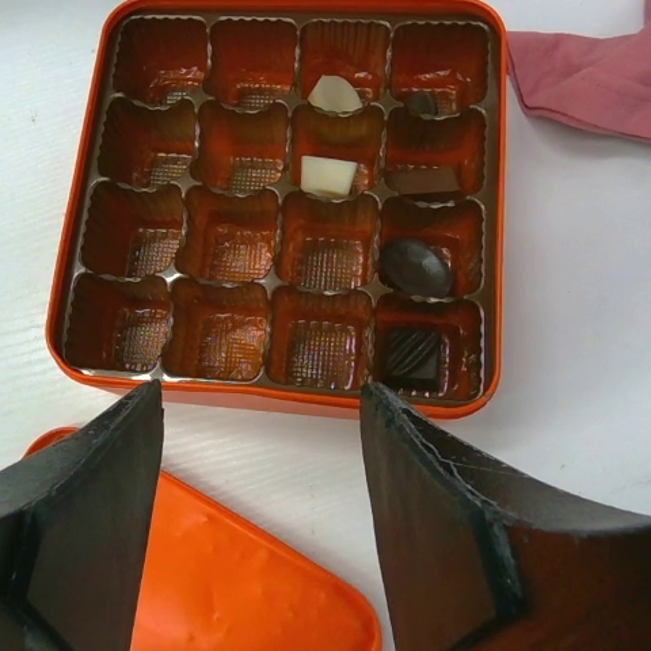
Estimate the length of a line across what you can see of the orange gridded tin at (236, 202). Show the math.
Actual size ≈ 18.6 cm
Edges: (70, 198), (504, 210)
Size in the image = √((504 − 70)² + (210 − 198)²) = 434 px
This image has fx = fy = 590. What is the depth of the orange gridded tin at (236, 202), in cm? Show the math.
Depth = focal length × actual size / size in the image = 590 × 18.6 / 434 = 25.3 cm
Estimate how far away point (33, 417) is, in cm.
29.6
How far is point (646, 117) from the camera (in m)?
0.270
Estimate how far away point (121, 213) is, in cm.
28.1
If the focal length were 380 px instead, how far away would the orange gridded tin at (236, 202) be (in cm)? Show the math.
Depth = focal length × actual size / size in the image = 380 × 18.6 / 434 = 16.3 cm
